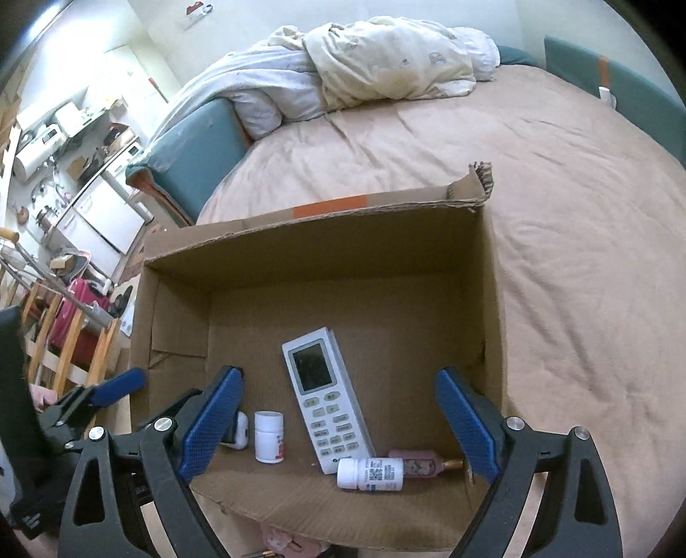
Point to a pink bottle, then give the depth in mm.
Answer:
[422,464], 166 mm

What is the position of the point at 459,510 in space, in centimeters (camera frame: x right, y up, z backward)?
(7.4, -13.3, -11.3)

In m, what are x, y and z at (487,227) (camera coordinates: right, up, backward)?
(0.071, 0.034, -0.110)

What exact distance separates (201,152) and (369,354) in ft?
2.064

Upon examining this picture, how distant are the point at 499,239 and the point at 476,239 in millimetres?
165

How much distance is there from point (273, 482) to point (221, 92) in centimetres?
91.8

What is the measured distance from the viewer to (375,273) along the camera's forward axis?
0.219 m

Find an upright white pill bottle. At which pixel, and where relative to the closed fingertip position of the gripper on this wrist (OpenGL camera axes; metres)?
(269, 435), offset (-0.063, -0.083, -0.071)

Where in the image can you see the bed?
(579, 257)

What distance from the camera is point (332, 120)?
65.5 centimetres

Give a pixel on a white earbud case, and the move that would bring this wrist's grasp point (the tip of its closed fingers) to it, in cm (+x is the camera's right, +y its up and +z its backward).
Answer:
[239,432], offset (-9.9, -9.3, -8.9)

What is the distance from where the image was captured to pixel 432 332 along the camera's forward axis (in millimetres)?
202

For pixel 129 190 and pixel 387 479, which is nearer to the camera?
pixel 387 479

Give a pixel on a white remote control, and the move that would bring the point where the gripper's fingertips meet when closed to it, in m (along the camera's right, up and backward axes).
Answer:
[326, 399], offset (-0.013, -0.044, -0.067)

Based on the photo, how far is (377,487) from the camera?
0.148 m

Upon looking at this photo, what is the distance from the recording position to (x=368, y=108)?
2.139 feet

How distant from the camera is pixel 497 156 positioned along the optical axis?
344mm

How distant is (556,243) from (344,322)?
0.264 m

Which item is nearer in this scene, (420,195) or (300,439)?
(300,439)

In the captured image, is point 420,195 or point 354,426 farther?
point 420,195

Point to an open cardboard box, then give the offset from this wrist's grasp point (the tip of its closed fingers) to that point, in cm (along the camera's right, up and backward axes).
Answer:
[326, 257], offset (-1.2, 6.6, -6.1)

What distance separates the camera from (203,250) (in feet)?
0.576

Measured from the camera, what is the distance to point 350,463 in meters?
0.162
